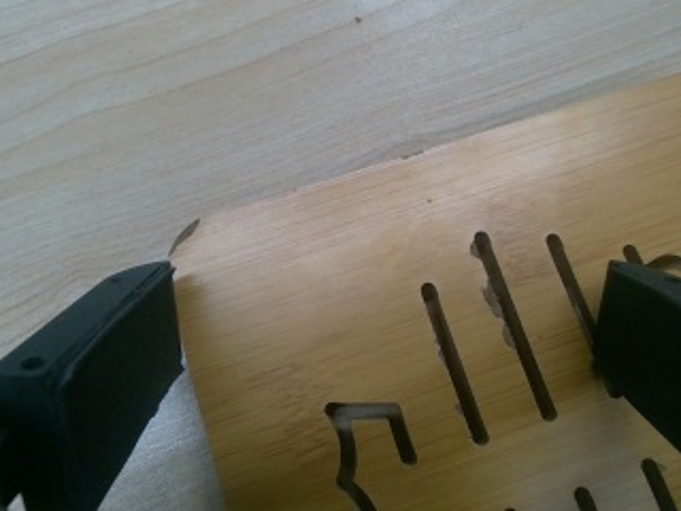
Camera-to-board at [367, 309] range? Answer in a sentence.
The distance between the lens and the board at [367, 309] is 9.0 cm.
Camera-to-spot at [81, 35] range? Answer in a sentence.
The distance between the lens and the spot at [81, 35] is 13.6 cm.
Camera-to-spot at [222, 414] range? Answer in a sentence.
The distance between the lens and the spot at [222, 414] is 8.6 cm.
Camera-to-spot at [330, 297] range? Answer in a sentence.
The distance between the lens and the spot at [330, 297] is 9.0 cm.
